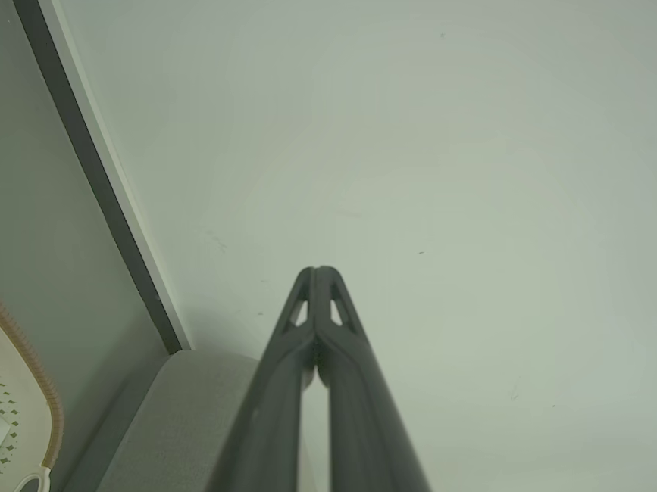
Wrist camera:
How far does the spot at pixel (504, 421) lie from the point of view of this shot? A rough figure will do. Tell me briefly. 83cm, roughly.
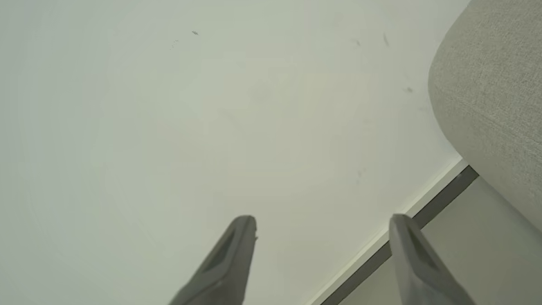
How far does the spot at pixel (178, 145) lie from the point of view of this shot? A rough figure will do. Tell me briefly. 67cm, roughly.
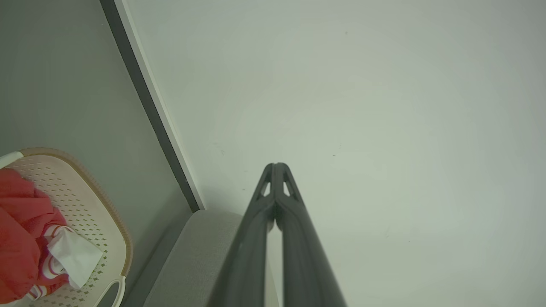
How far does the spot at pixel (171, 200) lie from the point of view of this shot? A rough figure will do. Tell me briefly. 78cm, roughly.
